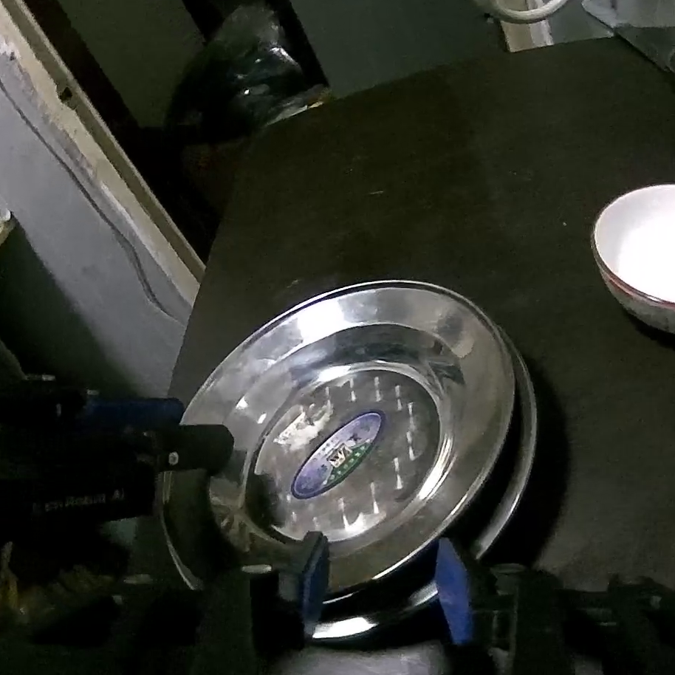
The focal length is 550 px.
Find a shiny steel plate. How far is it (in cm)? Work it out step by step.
Location: (364, 411)
Endpoints: (224, 533), (488, 319)
Apparent size = sqrt((488 - 224)^2 + (533 - 319)^2) = 340 px
True size ≈ 12.8 cm
Distance = focal length * true size / apparent size = 550 * 12.8 / 340 = 20.7 cm
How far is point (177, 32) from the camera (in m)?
1.481
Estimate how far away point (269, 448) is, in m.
0.224
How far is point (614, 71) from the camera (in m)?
0.391
